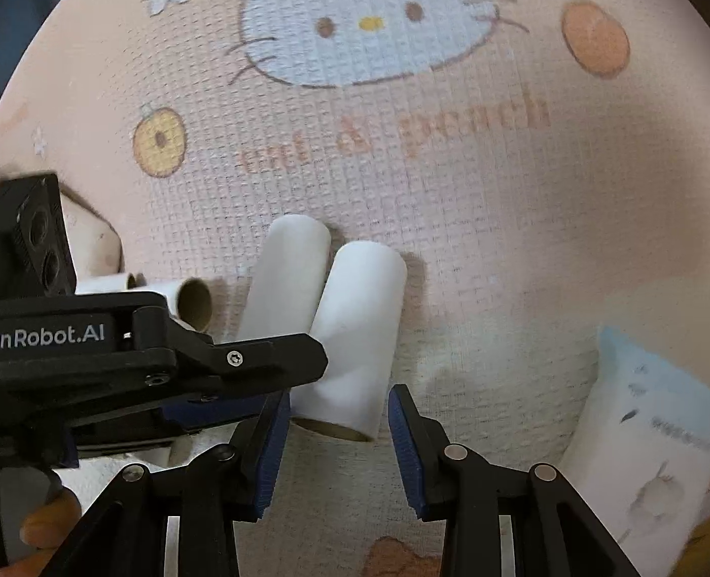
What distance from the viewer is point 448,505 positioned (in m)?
0.066

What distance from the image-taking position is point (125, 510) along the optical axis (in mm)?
42

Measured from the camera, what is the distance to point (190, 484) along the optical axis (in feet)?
0.183

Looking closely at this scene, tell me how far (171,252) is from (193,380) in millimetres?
159

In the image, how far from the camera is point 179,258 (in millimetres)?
194

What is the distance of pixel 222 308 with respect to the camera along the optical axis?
18.8 centimetres

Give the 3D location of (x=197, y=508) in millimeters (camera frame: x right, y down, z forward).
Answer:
(-33, 47, 48)

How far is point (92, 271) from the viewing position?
174 millimetres

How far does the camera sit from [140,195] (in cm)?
18.6

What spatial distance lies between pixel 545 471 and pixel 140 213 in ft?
0.883

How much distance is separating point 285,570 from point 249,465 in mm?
102

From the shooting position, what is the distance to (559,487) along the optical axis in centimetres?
5.6

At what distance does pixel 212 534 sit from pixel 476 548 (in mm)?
55

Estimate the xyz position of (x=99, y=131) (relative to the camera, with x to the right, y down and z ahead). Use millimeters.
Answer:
(-198, -129, 160)

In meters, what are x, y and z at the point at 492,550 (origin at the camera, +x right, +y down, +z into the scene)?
(0.030, 0.053, 0.042)

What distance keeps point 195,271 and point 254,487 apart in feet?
0.556

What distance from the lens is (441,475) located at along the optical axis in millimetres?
73
